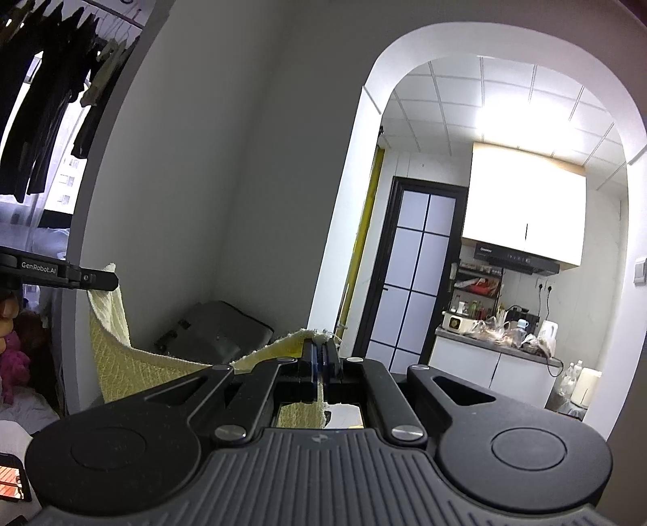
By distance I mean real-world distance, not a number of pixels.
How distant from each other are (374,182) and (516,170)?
4.414 ft

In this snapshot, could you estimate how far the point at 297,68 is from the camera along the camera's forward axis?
3.642 feet

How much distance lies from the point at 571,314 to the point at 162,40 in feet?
10.177

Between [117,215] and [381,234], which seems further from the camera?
[381,234]

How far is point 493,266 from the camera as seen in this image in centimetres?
219.1

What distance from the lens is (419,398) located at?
7.7 cm

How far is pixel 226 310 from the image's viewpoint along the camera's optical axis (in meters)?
1.055

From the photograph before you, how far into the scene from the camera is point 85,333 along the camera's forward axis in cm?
74.8

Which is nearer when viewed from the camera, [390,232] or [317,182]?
[317,182]

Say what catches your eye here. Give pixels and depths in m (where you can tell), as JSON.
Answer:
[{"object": "yellow towel", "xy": [117, 364]}, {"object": "kitchen archway", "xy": [506, 101], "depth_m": 1.337}]

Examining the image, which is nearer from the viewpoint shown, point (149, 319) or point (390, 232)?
point (149, 319)

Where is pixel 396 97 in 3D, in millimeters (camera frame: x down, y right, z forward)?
(-1213, 522, 1768)

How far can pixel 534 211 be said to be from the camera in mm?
1749

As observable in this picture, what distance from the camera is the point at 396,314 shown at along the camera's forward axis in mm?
2662

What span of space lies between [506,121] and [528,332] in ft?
4.983

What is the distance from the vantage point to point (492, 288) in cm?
215.1

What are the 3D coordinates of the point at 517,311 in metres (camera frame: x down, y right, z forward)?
(0.293, 1.523, 1.948)

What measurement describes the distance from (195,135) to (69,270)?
3.149 ft
